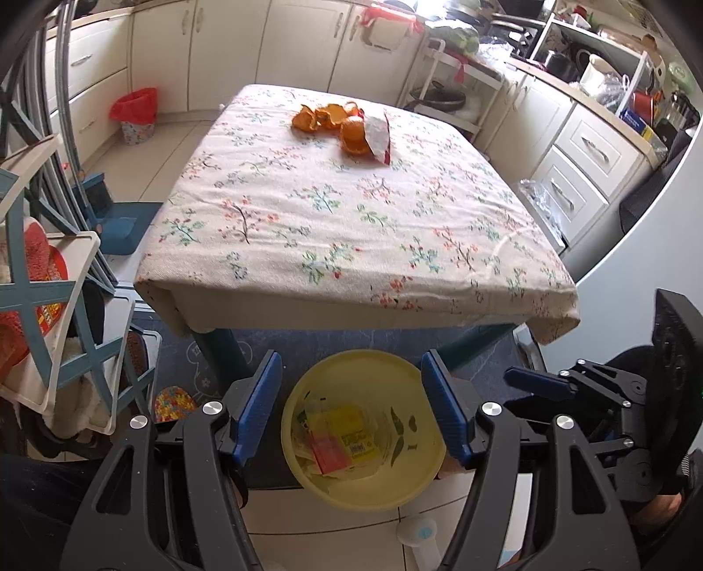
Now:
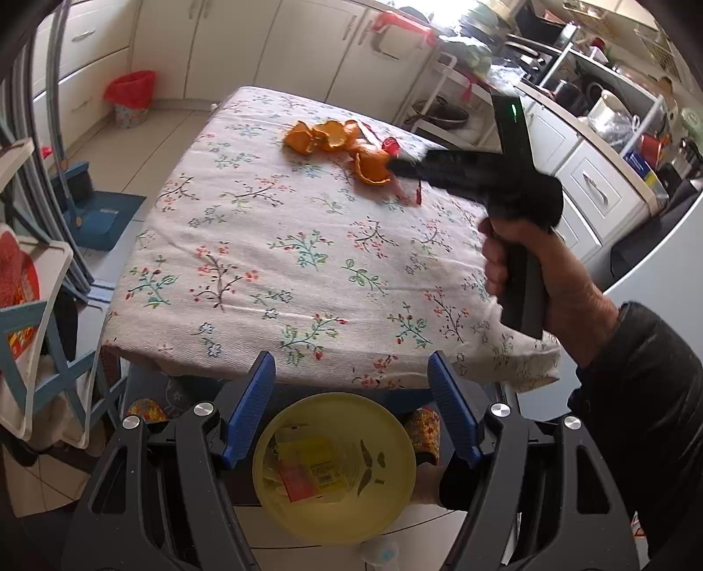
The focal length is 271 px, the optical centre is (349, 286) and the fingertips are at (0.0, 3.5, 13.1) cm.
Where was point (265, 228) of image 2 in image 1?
[282, 184]
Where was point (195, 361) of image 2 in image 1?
[223, 283]
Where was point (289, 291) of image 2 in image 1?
[307, 227]
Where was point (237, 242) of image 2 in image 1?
[258, 195]
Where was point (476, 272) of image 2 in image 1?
[482, 217]
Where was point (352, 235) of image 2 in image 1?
[361, 188]
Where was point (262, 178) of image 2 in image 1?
[275, 151]
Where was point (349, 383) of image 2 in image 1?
[368, 301]
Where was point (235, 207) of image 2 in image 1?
[254, 171]
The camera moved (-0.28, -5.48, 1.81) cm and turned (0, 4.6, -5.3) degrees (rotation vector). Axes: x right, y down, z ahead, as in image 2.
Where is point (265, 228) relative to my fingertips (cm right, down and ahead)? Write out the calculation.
Match in image 1: (282, 184)
Lens distortion: too large to triangulate
Depth ≈ 21.9 cm
Right of the camera ≈ -7.1 cm
Down from the camera ≈ -4.9 cm
From the fingertips = (right, down, depth) - fingertips = (-7.1, -4.9, 21.9) - (0.0, 3.5, 13.1) = (-7.1, -8.4, 8.8) cm
Would the fingertips close on that exact spot? no
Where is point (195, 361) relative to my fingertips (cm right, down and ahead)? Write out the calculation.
Match in image 1: (223, 283)
Lens distortion: too large to triangulate
Depth ≈ 13.8 cm
Right of the camera ≈ -9.2 cm
Down from the camera ≈ 4.5 cm
From the fingertips = (right, down, depth) - fingertips = (-9.2, 4.5, 13.8) - (0.0, 3.5, 13.1) = (-9.2, 1.0, 0.7) cm
Would the fingertips close on that exact spot? no
